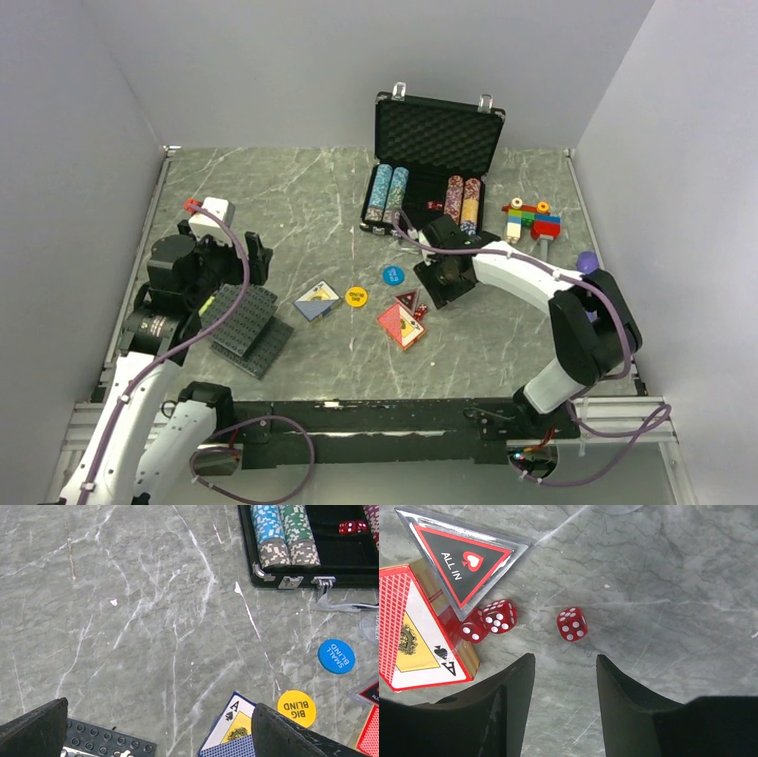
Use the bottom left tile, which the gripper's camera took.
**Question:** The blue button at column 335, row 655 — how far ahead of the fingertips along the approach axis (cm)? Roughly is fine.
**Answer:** Roughly 21 cm.

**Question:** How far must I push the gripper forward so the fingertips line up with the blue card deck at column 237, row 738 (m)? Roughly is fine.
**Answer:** Roughly 0.09 m.

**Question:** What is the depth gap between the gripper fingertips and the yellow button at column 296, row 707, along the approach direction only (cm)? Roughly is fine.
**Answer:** Roughly 13 cm.

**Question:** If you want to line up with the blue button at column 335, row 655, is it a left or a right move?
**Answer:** Right.

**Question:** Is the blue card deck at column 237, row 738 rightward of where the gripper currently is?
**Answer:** Yes.

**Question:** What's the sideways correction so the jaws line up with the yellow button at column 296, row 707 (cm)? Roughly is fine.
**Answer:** 16 cm right.

